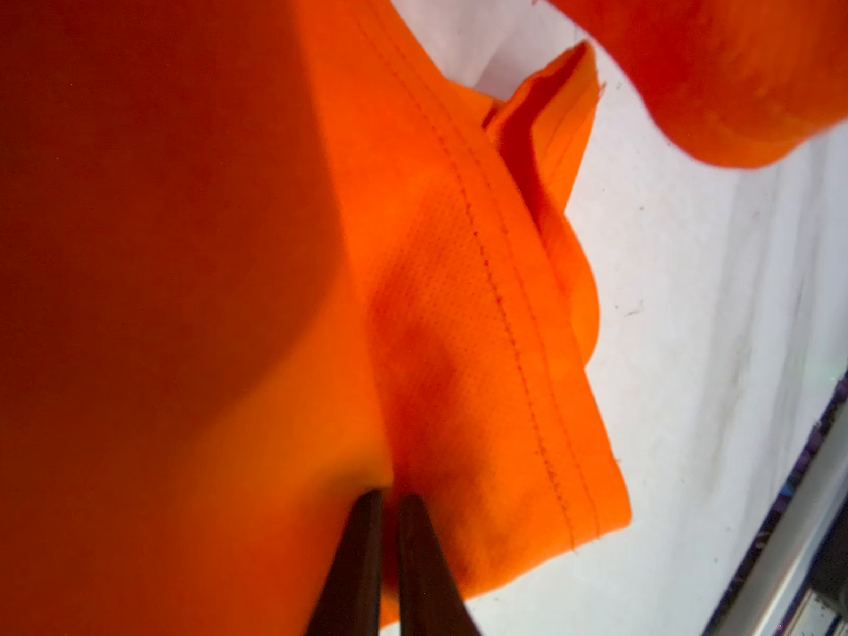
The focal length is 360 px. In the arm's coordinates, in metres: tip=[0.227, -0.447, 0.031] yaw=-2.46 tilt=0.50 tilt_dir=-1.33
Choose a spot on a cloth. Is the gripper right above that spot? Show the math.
Cloth: pixel (444, 272)
Where the gripper would land: (396, 515)
Error right in the image ≈ 0.011 m
Error up in the image ≈ 0.059 m
Image right, in the arm's axes = (cos(yaw), sin(yaw)) = (cos(-2.46), sin(-2.46)) = (-0.777, -0.630)
Image up, in the arm's axes = (-sin(yaw), cos(yaw)) = (0.630, -0.777)
Move = error right × image right + error up × image up = 0.011 × (-0.777, -0.630) + 0.059 × (0.630, -0.777) = (0.029, -0.053) m
Goal = tip + move = (0.227, -0.447) + (0.029, -0.053) = (0.256, -0.500) m
Length of the move = √(0.029² + (-0.053)²) = 0.060 m
Lined up (within 0.02 m)? 0.060 ≥ 0.02, so no
